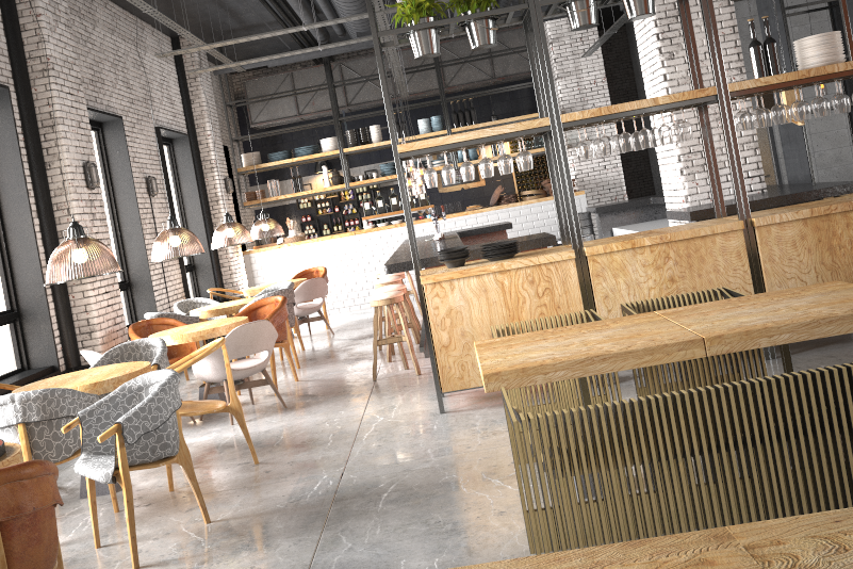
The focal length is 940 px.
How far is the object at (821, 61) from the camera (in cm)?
712.5
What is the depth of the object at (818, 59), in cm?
712.5
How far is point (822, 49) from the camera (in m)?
7.106
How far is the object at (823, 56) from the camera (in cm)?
712.6
